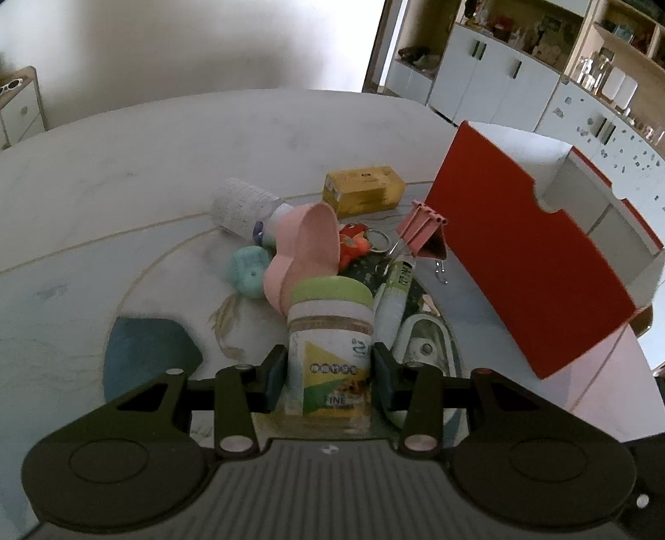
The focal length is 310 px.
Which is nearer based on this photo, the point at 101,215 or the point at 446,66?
the point at 101,215

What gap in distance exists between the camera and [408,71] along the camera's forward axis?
7.006 feet

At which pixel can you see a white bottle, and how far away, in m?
[244,208], 0.195 m

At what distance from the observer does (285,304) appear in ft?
0.548

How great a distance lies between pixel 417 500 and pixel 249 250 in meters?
0.171

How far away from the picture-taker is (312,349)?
119 millimetres

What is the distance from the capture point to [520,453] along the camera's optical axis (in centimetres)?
4.9

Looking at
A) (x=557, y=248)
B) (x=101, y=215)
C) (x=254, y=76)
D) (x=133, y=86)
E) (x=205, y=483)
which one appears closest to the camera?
(x=205, y=483)

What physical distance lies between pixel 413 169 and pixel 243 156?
193mm

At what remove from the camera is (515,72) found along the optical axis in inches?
53.69

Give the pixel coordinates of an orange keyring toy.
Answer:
[353, 248]

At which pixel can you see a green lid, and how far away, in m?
(332,291), 0.132 m

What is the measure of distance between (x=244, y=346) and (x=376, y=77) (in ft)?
9.483

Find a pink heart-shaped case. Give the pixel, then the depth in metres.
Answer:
(307,253), 0.177 metres

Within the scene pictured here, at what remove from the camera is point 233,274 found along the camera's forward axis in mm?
190

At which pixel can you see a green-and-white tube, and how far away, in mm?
[395, 297], 203 mm

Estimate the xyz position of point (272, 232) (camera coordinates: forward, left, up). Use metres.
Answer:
(0.194, 0.038, 0.024)

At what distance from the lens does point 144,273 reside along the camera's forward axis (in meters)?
0.185

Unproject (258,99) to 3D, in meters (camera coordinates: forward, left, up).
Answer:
(0.388, 0.106, 0.243)

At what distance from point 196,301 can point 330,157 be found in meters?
0.215

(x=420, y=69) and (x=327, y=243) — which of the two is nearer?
(x=327, y=243)

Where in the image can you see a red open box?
(538, 265)

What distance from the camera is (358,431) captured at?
0.110m
